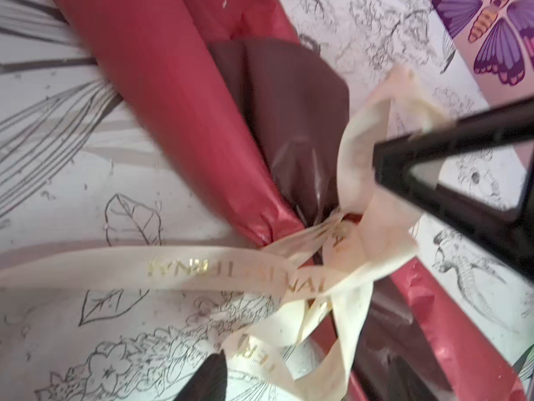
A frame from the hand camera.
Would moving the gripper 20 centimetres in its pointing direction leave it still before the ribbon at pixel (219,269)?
no
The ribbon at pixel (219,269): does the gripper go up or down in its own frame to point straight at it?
down
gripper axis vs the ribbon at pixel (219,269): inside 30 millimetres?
no
